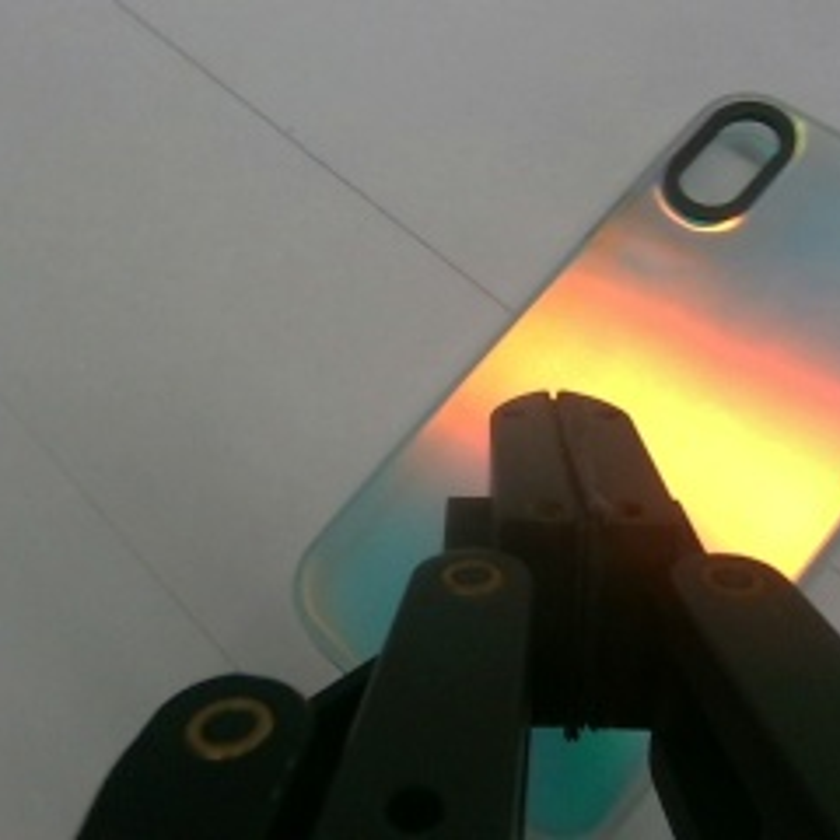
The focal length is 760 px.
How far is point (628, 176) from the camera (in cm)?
17.1
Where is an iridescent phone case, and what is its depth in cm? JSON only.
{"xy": [771, 309], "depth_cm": 15.6}
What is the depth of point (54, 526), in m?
0.164
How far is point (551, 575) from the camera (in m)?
0.079
